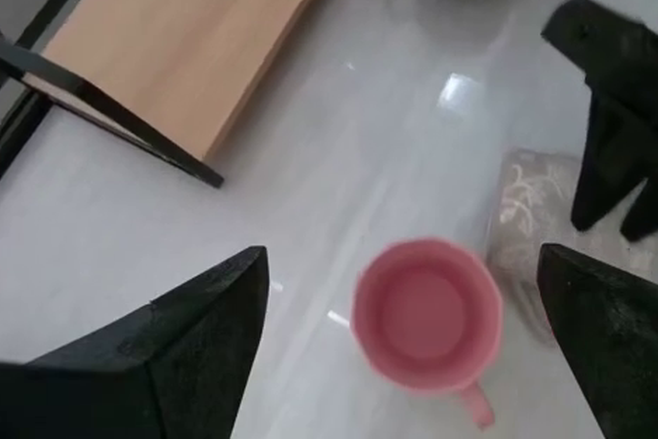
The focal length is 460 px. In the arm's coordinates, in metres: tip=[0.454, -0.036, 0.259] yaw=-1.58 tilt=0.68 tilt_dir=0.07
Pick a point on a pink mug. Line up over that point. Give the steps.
Pink mug: at (427, 317)
Going straight down, the gripper lands at: (399, 319)
Offset right in the image ≈ 0.019 m
Offset up in the image ≈ 0.001 m
Image right, in the arm's axes = (cos(yaw), sin(yaw)) = (cos(-1.58), sin(-1.58)) = (-0.009, -1.000)
Image up, in the arm's axes = (-sin(yaw), cos(yaw)) = (1.000, -0.009)
Move = offset right × image right + offset up × image up = 0.019 × (-0.009, -1.000) + 0.001 × (1.000, -0.009) = (0.001, -0.019) m
Goal = tip + move = (0.454, -0.036) + (0.001, -0.019) = (0.455, -0.055) m
Distance to move = √(0.001² + (-0.019)²) = 0.019 m
Lined up before the move (within 0.02 m)? 0.019 < 0.02, so yes
